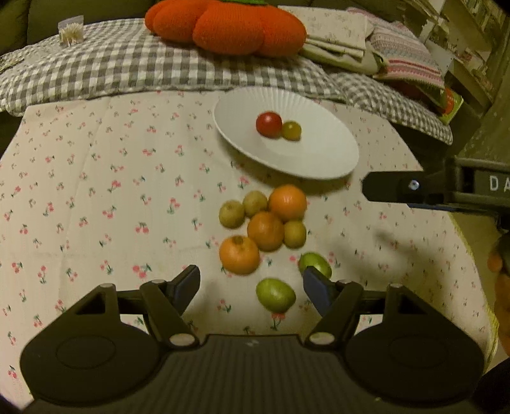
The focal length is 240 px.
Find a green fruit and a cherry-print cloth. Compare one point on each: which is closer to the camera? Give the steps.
Green fruit: at (275, 295), depth ≈ 18.9 cm
Cherry-print cloth: at (114, 189), depth ≈ 23.4 cm
Depths: 18.9 < 23.4
Closer: green fruit
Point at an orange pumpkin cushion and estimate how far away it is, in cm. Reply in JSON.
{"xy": [223, 28], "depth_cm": 31.4}
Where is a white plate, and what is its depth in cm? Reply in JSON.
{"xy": [326, 153], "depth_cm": 33.0}
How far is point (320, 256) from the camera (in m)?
0.220
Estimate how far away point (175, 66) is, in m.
0.347
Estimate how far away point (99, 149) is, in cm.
26.0
